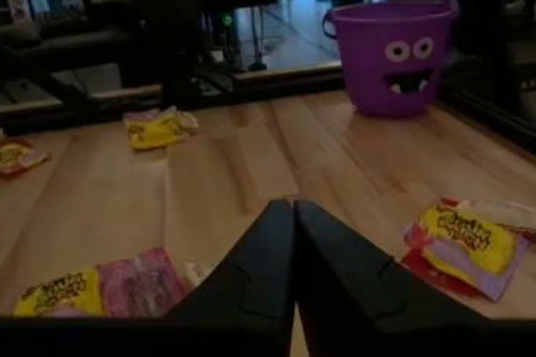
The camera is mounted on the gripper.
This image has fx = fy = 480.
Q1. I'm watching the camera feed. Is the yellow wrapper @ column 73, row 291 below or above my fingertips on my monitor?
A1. Below.

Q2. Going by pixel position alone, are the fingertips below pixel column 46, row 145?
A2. Yes.

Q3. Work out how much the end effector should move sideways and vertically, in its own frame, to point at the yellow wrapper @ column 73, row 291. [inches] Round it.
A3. 5 inches to the left, 7 inches down.

